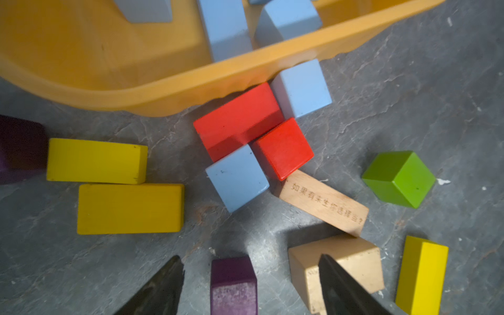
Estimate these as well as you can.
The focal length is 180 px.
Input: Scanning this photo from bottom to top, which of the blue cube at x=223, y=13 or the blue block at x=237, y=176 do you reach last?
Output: The blue cube.
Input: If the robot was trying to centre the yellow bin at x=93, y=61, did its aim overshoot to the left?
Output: No.
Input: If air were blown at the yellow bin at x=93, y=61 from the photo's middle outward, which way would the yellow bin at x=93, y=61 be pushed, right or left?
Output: Left.
